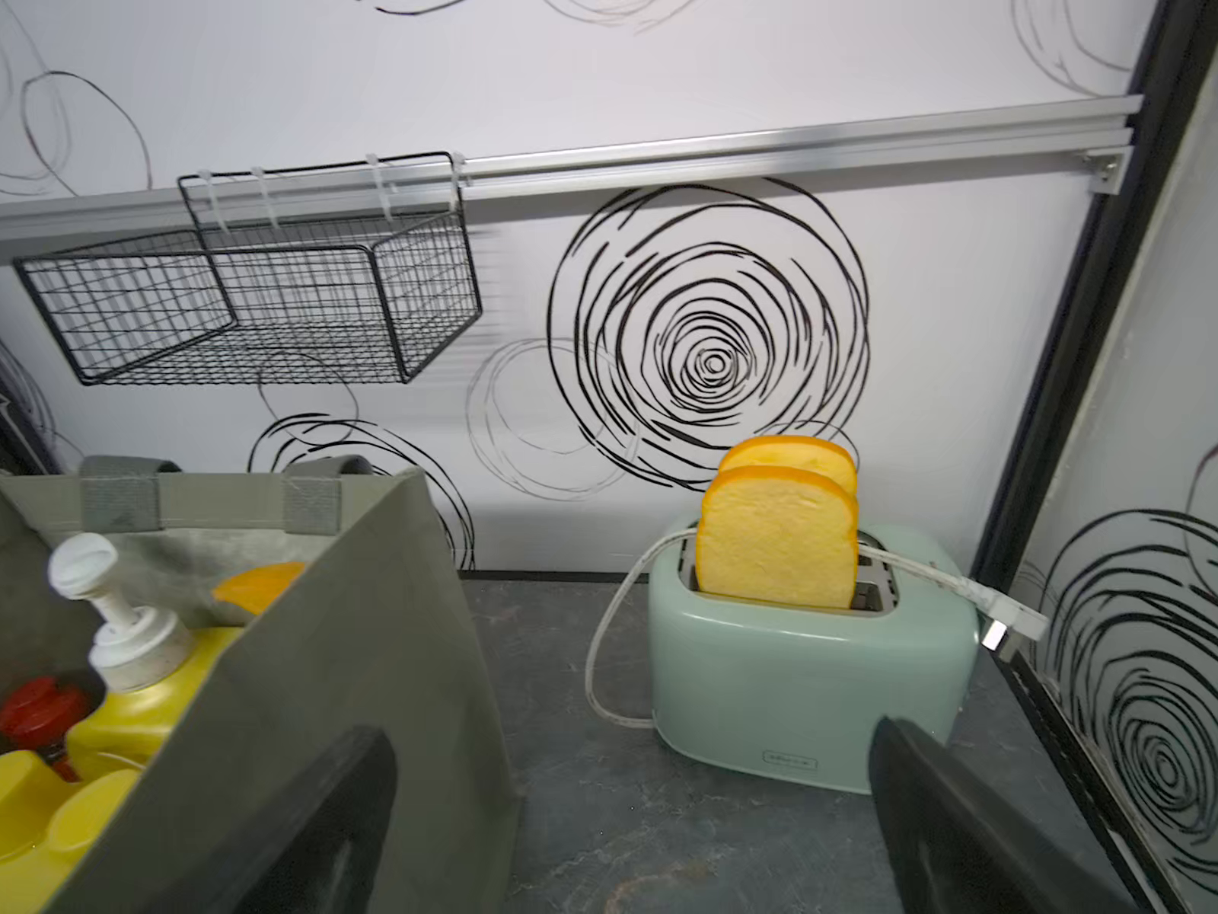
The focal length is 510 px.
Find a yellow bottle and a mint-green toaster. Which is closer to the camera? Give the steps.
Yellow bottle: pixel (151, 658), depth: about 25.5 cm
Mint-green toaster: pixel (775, 683), depth: about 35.2 cm
Compare the depths: 25.5 < 35.2
Closer: yellow bottle
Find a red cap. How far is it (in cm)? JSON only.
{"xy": [44, 709], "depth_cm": 27.7}
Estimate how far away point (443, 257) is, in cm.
49.1
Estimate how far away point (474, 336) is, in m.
0.544
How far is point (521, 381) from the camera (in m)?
0.561
